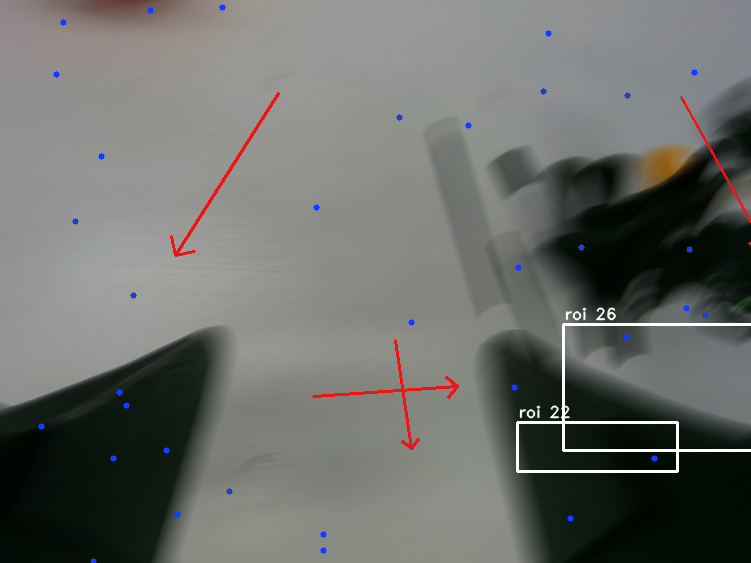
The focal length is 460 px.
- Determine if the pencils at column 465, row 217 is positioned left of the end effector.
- no
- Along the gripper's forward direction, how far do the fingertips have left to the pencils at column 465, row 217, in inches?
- The pencils at column 465, row 217: 8.1 in.
